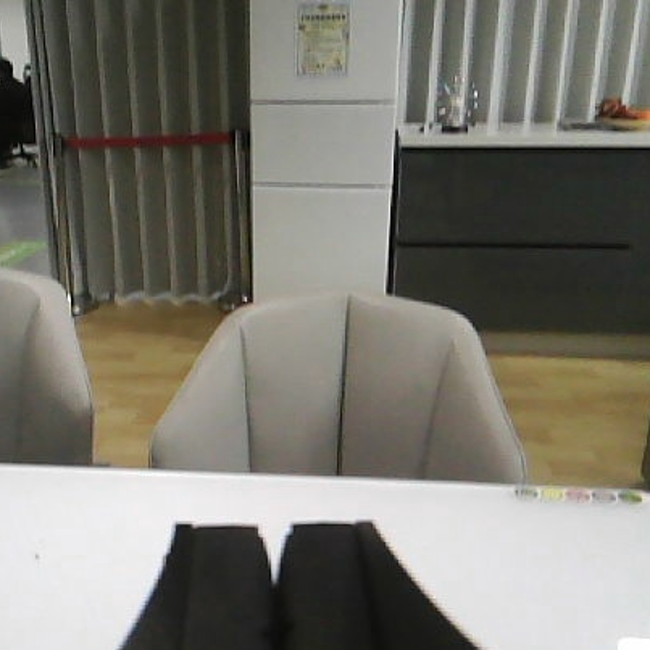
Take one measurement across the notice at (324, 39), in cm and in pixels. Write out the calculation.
Physical size ≈ 19.7 cm
Endpoints: (297, 39), (349, 39)
Apparent size = 349 − 297 = 52 px
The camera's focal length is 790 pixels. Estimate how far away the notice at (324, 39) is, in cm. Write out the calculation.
Distance = focal length × physical size / apparent size = 790 × 19.7 / 52 = 299.3 cm
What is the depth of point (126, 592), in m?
0.741
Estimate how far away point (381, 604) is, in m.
0.095
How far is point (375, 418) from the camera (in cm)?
107.5
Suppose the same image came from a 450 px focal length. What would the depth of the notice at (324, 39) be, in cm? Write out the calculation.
Distance = focal length × physical size / apparent size = 450 × 19.7 / 52 = 170.5 cm
